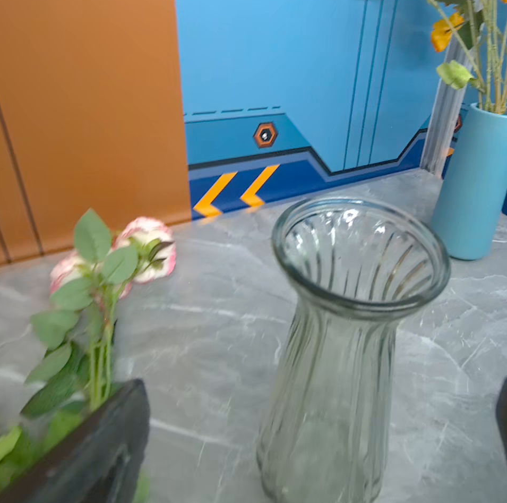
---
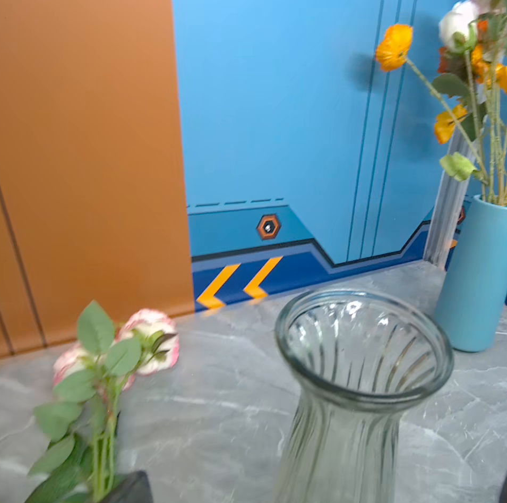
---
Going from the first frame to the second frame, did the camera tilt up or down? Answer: up
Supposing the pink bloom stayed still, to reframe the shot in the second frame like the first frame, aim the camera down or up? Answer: down
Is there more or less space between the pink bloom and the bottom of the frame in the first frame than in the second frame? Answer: more
